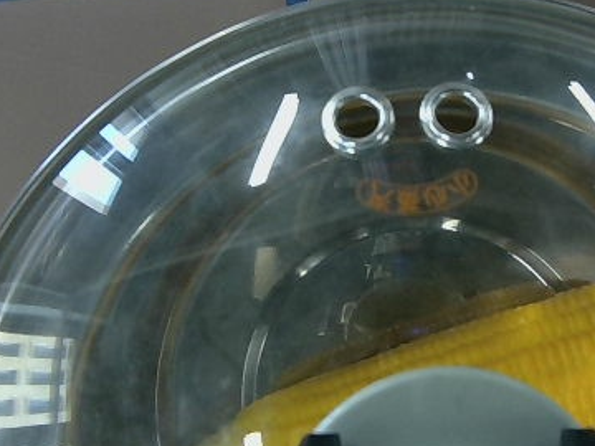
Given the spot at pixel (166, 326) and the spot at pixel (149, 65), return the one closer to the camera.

The spot at pixel (166, 326).

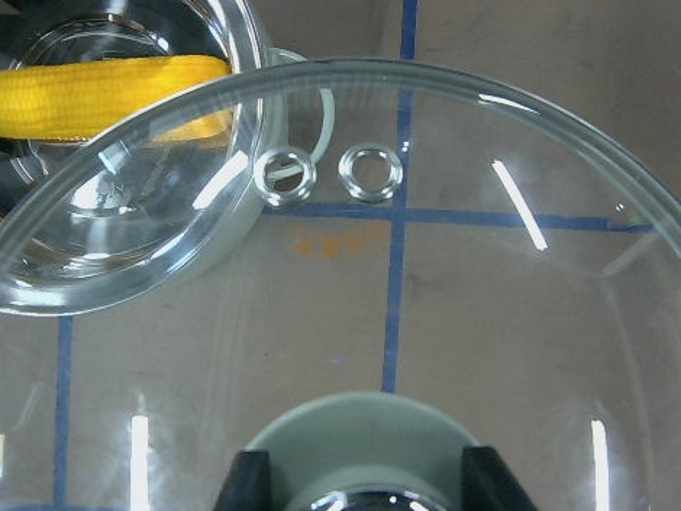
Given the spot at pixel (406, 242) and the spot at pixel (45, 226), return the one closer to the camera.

The spot at pixel (45, 226).

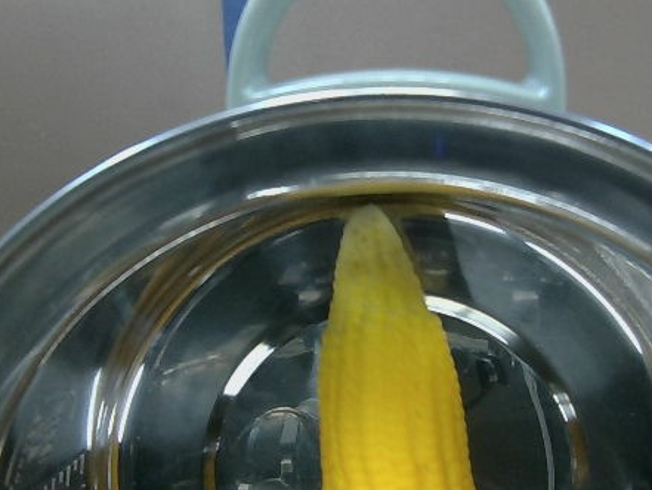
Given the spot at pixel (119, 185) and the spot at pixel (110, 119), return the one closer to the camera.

The spot at pixel (119, 185).

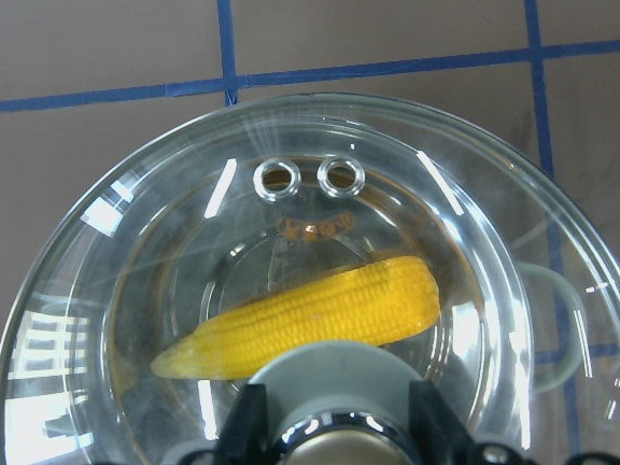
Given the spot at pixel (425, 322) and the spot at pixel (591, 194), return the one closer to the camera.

The spot at pixel (425, 322).

